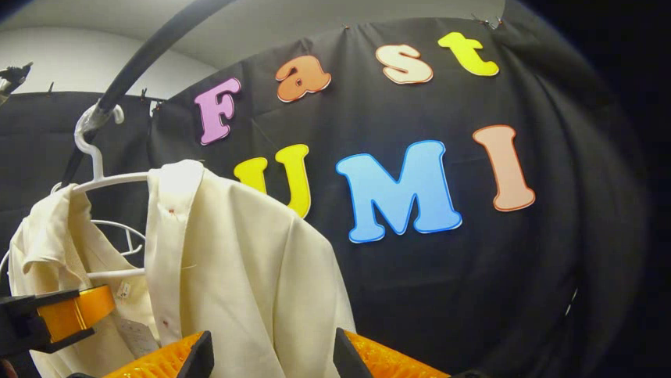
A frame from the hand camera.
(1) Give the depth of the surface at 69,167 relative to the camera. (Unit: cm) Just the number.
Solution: 20.1
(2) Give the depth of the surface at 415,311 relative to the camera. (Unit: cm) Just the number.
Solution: 68.4
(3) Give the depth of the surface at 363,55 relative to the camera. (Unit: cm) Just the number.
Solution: 85.4
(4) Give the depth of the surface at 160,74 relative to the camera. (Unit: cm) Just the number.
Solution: 183.8
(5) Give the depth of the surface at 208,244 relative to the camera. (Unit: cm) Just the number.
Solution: 15.6
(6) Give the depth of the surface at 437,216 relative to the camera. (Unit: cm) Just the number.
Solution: 71.5
